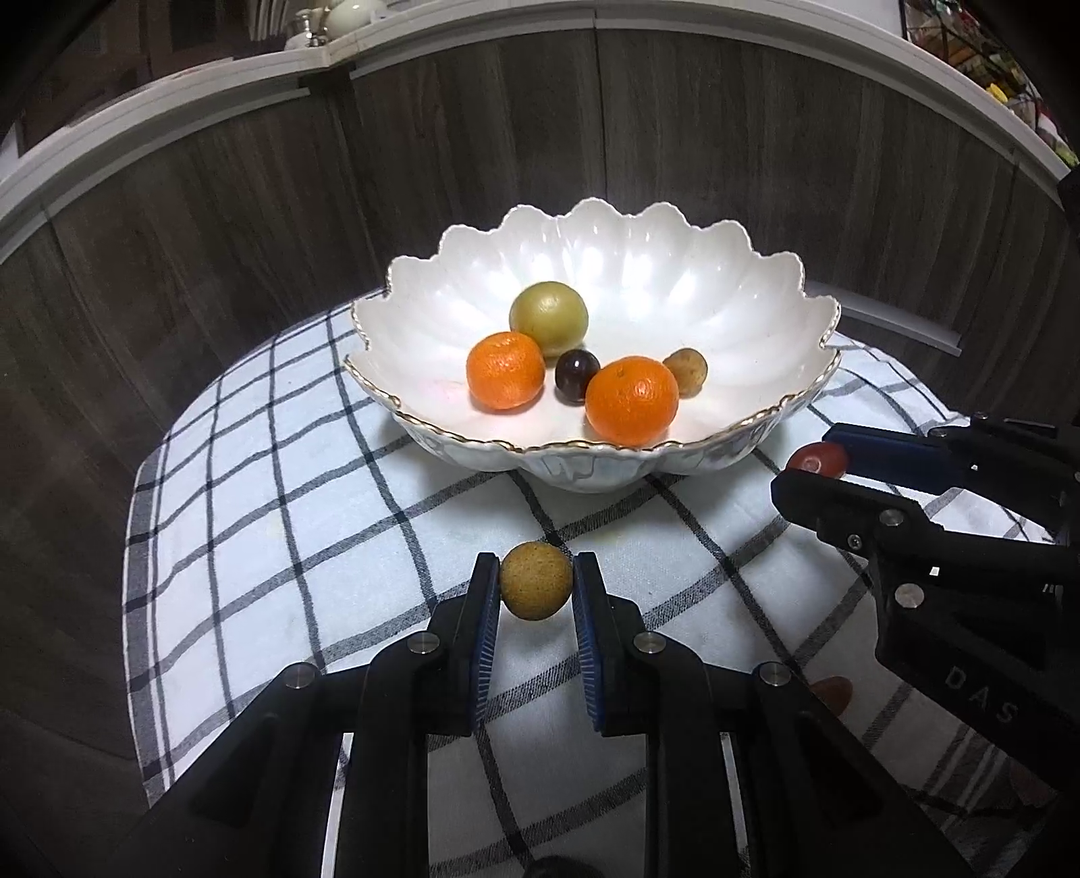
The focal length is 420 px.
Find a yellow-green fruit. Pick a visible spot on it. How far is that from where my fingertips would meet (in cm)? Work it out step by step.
Where the fingertips would meet: at (532, 567), depth ≈ 13.1 cm
Yellow-green fruit: at (549, 312), depth ≈ 23.0 cm
Ahead = object depth − fingertip depth = 23.0 − 13.1 = 9.9 cm
Right of the fingertips ≈ 1.0 cm
Down from the fingertips ≈ -12.0 cm
Total distance = √(ahead² + right² + down²) = √(9.9² + 1.0² + (-12.0)²) = 15.6 cm
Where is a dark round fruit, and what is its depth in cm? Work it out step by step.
Position in the image: (575, 367)
Edges: (563, 396), (585, 350)
Span in the image = √((585 − 563)² + (396 − 350)²) = 51 px
Physical span ≈ 2.8 cm
Distance = focal length × physical span / span in the image = 420 × 2.8 / 51 = 23.1 cm
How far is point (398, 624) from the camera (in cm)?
16.6
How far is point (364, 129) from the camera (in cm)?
42.5
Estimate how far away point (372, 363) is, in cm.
20.2
